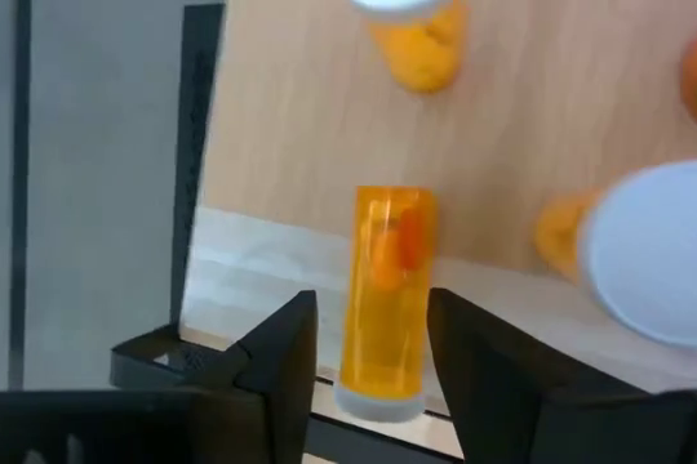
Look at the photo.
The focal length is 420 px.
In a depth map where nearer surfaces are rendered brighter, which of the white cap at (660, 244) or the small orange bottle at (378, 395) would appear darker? The small orange bottle
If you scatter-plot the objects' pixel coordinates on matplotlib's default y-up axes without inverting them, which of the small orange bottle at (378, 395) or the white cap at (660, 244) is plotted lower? The white cap
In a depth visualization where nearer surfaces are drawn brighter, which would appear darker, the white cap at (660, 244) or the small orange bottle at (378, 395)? The small orange bottle
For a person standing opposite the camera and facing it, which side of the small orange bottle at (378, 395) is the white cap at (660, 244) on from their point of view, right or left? Left
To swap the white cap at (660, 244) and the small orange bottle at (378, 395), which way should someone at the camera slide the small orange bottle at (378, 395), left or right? Right
